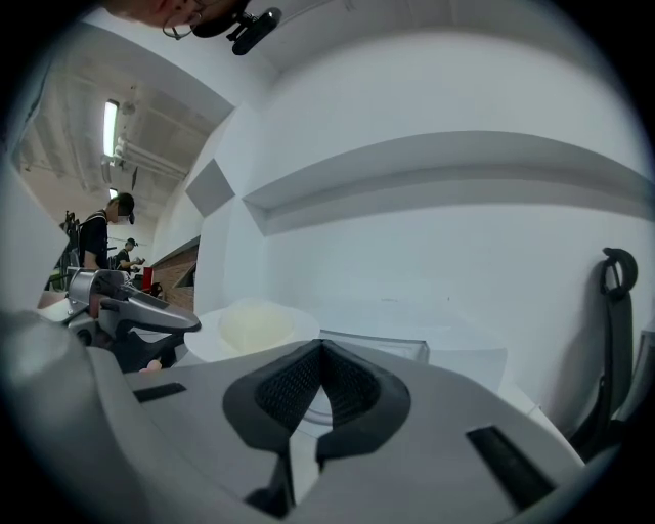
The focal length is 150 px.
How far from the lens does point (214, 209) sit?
724 mm

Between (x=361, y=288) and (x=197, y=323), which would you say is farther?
(x=361, y=288)

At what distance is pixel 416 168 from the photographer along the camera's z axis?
0.440 metres

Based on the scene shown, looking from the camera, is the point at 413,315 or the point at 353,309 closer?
the point at 413,315

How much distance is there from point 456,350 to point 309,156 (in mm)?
603

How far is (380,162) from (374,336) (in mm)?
501

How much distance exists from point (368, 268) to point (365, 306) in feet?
0.406

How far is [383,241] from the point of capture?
0.482 m

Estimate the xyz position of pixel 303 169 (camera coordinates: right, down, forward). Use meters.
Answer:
(-0.082, -0.319, 0.482)

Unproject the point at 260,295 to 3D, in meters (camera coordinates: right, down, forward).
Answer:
(-0.325, 0.162, 0.711)

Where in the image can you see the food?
(257, 322)

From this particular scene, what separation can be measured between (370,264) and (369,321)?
186mm

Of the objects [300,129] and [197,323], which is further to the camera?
[300,129]

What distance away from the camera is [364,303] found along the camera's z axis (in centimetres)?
48.4

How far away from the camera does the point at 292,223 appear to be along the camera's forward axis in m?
0.674

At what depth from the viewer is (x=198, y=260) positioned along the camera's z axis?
756mm

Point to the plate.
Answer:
(211, 343)

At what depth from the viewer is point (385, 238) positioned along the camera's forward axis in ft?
1.573

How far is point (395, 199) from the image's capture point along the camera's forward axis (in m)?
0.477
